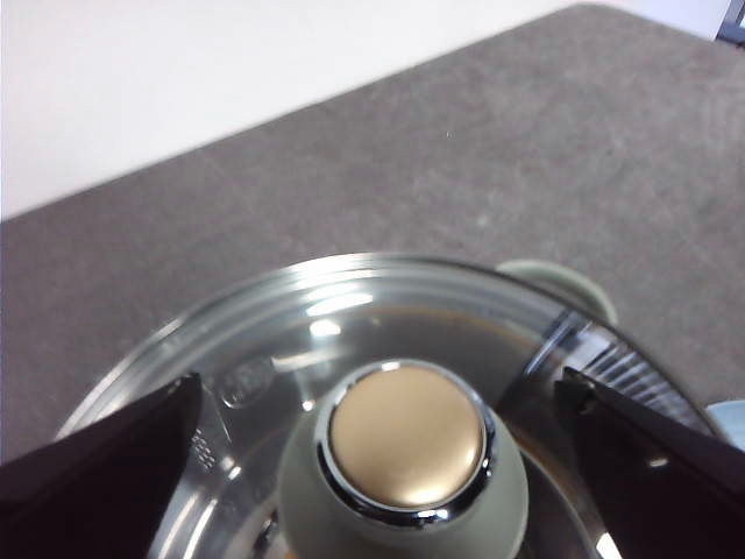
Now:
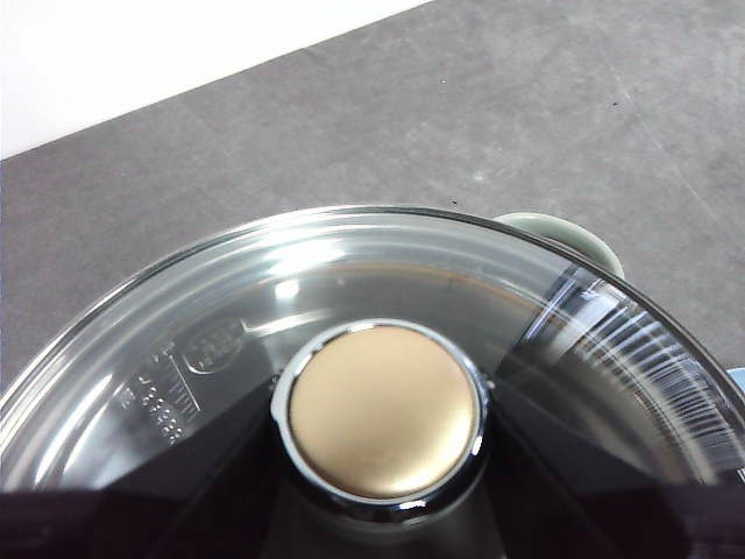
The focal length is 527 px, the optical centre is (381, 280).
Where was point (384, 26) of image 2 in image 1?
[392, 81]
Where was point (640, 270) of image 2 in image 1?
[636, 309]
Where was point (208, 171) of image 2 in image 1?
[230, 217]
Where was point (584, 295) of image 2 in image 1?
[579, 335]
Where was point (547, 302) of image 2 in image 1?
[545, 341]
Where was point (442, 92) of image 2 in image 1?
[447, 143]
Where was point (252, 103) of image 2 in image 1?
[270, 153]
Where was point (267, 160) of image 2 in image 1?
[284, 206]
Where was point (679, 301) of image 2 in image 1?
[673, 337]
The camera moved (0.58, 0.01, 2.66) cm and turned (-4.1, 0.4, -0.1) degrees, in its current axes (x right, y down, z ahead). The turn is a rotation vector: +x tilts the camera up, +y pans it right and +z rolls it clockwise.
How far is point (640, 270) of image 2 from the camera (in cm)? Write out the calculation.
Match in image 1: (636, 309)
Lens distortion: small
Corrected for the turn = (636, 309) rotated by (4.1, -0.4, 0.1) degrees = (631, 272)
Shift in x = 631 - 640 = -9 px, too small to triangulate
Depth by eye ≈ 38.7 cm
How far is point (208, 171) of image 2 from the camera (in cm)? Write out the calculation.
Match in image 1: (230, 217)
Lens distortion: small
Corrected for the turn = (230, 217) rotated by (4.1, -0.4, 0.1) degrees = (224, 178)
Shift in x = 224 - 208 = 16 px
Pixels from centre = 224 - 381 = -157 px
Depth = (focal length × move right - pixels from centre × move ahead) / shift = (527 × 0.58 - (-157) × 2.66) / 16 = (305.66 - (-417.62)) / 16 = 723.28 / 16 = 45.2 cm
